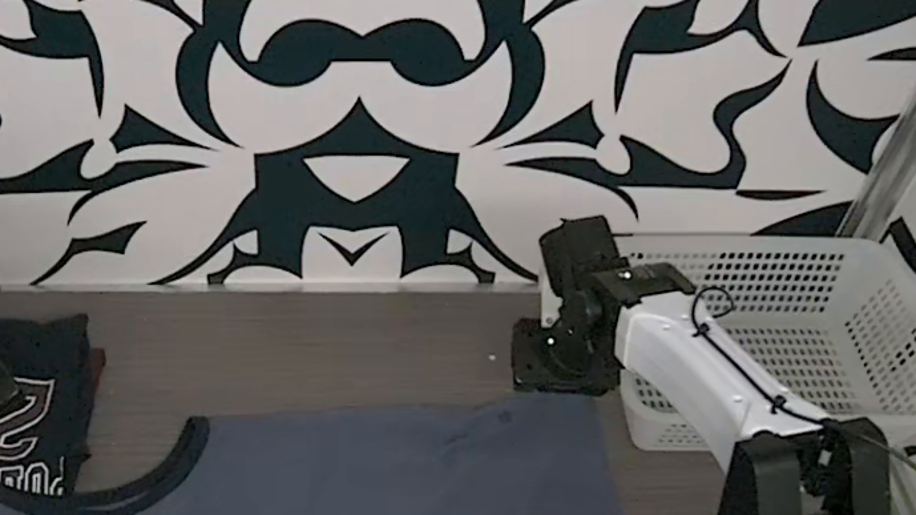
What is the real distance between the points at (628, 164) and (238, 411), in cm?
52.6
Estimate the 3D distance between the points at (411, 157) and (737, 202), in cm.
39.5
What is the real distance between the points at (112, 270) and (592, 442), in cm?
61.1
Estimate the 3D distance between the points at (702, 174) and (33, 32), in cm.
75.1
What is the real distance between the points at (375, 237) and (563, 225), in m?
0.375
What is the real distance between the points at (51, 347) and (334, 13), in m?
0.468
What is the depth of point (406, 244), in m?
1.235
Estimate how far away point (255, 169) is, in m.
1.153
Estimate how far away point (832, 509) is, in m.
0.668
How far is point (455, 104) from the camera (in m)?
1.086
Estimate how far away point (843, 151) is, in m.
1.142
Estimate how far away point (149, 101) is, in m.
1.087
